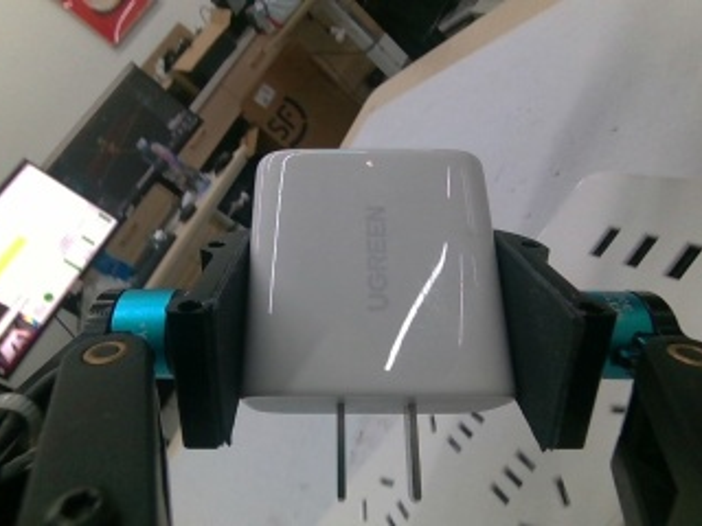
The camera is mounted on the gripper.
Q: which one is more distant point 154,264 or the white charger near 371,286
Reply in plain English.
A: Of point 154,264 and the white charger near 371,286, the more remote from the camera is point 154,264.
